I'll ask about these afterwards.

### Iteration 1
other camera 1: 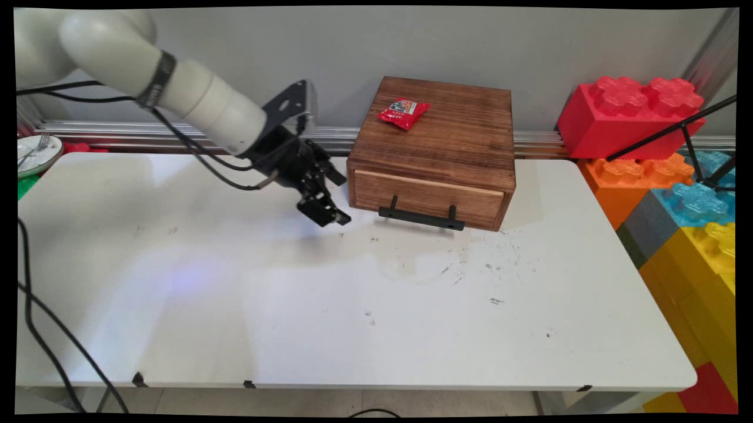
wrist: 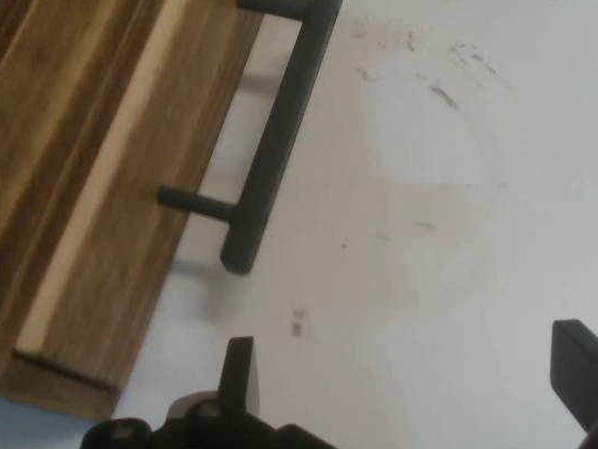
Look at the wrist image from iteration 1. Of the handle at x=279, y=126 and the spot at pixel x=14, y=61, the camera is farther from the handle at x=279, y=126.
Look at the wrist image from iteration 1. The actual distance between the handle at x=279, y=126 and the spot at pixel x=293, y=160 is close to 69 mm.

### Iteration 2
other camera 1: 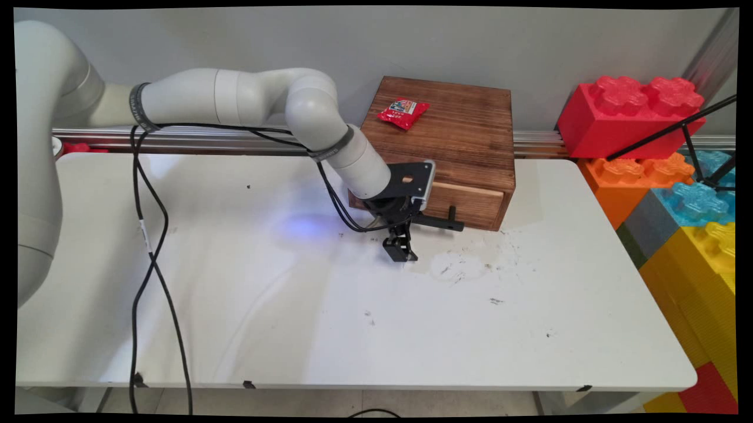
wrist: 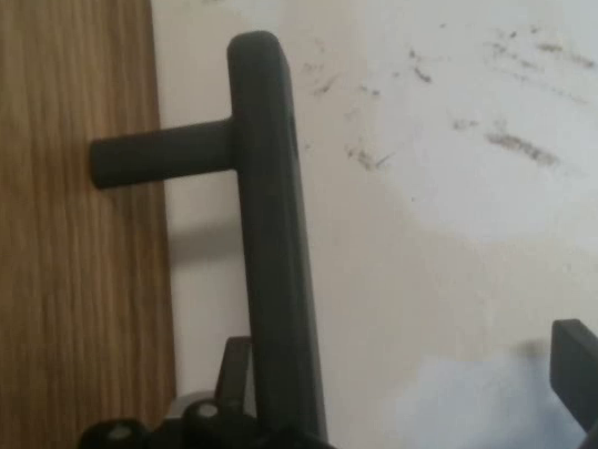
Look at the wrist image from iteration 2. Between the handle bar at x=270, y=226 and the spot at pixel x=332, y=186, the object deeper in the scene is the spot at pixel x=332, y=186.
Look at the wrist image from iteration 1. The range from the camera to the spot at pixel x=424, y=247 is 381 mm.
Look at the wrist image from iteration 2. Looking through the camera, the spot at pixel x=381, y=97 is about 237 mm away.
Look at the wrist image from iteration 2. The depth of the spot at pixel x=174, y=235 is 242 mm.
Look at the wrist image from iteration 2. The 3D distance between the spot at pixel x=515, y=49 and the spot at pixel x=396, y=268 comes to 84 mm.
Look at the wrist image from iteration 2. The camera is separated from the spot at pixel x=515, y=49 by 231 mm.
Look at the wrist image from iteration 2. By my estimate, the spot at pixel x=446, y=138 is 230 mm from the camera.
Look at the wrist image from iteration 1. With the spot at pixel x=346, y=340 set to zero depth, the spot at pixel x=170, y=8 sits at -53 mm.
